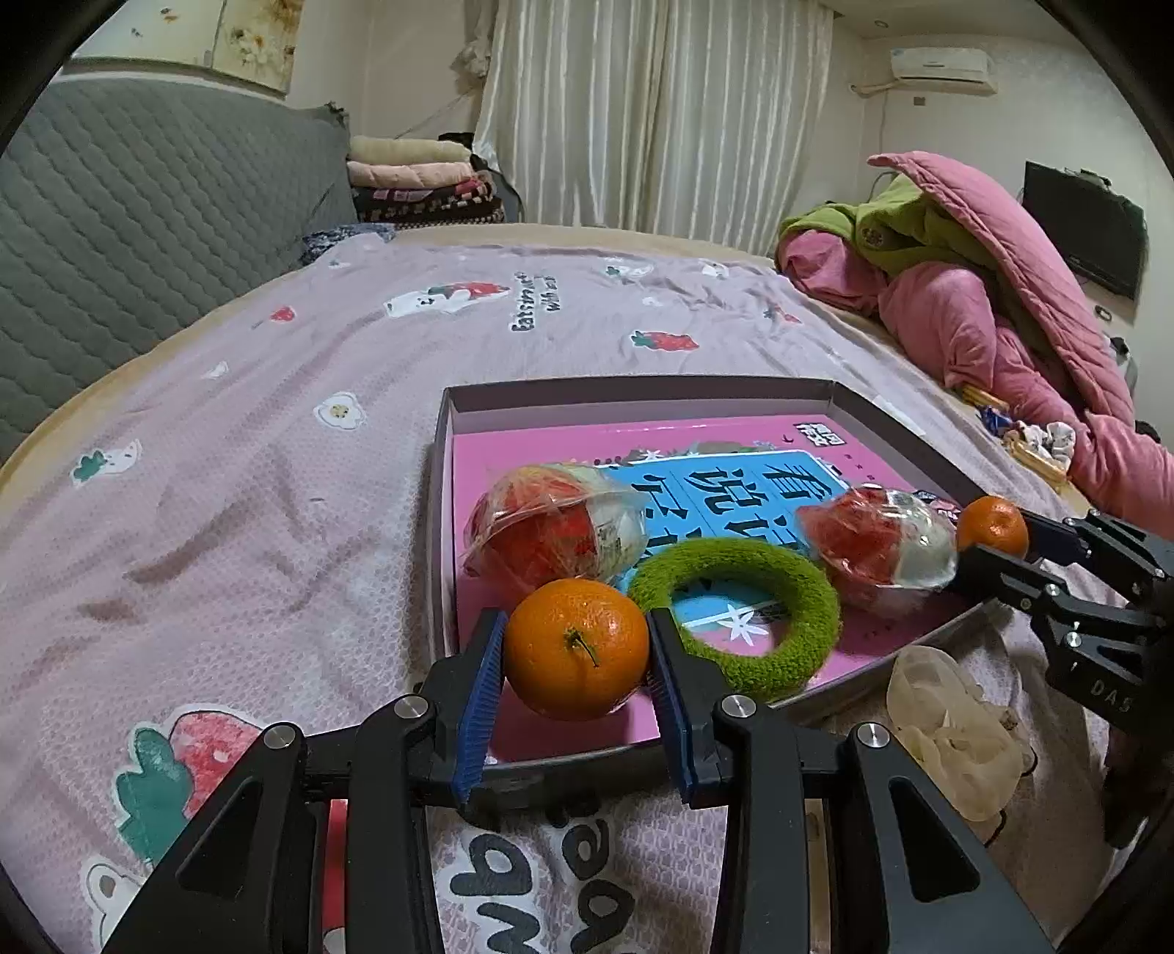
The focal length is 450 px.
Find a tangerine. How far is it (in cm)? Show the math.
Position in the image: (577, 637)
Opposite edges: (502, 649), (649, 649)
Size in pixels = 649 − 502 = 147 px
Real size ≈ 3.5 cm
Depth = focal length × real size ÷ size in pixels = 450 × 3.5 ÷ 147 = 10.7 cm
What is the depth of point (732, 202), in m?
2.30
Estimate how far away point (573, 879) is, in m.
0.09
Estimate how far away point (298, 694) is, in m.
0.12
